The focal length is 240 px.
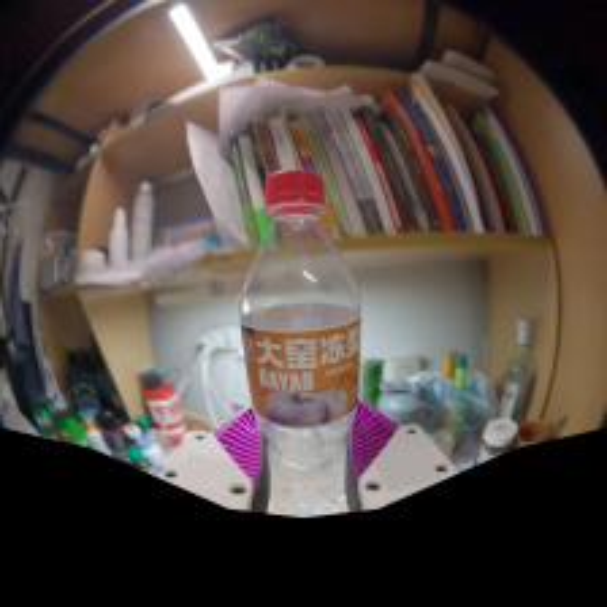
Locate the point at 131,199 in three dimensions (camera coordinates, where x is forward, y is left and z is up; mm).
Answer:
(485, 495, 293)

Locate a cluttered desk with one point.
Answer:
(109, 421)

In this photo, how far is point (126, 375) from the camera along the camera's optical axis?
470 mm

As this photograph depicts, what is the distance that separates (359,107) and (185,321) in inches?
29.41

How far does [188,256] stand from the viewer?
0.848 feet

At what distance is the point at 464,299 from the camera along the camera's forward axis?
61.9cm

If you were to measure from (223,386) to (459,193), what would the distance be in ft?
2.59

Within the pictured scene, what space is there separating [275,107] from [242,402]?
0.79 meters

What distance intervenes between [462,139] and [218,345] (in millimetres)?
781

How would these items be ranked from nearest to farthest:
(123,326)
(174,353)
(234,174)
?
1. (234,174)
2. (123,326)
3. (174,353)

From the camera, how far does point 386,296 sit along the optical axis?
0.65m

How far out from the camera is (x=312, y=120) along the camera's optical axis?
1.063 feet

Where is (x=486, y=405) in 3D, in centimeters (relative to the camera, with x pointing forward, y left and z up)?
(39.5, -43.6, -24.7)

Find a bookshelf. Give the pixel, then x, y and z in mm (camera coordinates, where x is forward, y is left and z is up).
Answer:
(380, 163), at (317, -121, 220)

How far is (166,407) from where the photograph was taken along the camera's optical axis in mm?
505

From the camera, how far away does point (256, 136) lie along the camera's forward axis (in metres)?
0.32

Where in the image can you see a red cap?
(294, 193)

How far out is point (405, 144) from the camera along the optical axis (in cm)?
30.5

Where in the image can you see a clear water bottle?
[302, 340]

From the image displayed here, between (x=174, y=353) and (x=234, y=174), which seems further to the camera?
(x=174, y=353)

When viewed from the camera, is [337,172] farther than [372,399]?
No
